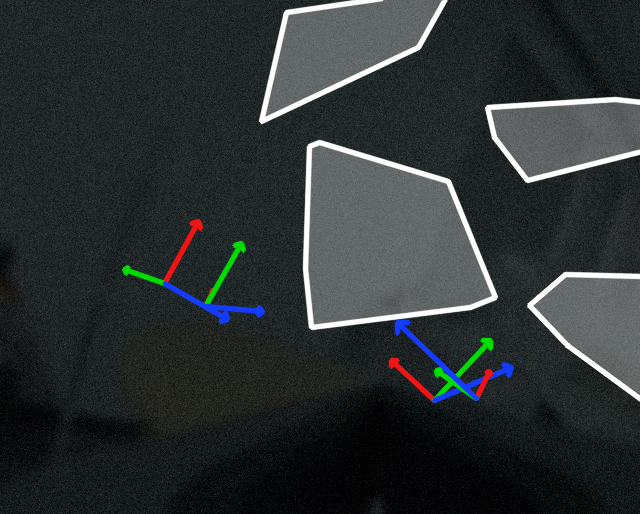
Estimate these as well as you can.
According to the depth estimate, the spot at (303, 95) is 1283 millimetres from the camera.
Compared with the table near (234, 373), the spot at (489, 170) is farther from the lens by 1234 millimetres.
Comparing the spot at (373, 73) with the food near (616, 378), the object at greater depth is the spot at (373, 73).
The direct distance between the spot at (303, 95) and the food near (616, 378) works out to 1325 millimetres.
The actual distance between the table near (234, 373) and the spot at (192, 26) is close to 1037 millimetres.
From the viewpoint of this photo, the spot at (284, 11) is 1159 millimetres away.
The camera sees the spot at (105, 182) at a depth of 1094 millimetres.
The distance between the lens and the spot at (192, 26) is 1059 millimetres.
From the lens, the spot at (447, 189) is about 1709 millimetres away.
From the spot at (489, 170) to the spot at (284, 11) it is 1461 millimetres.
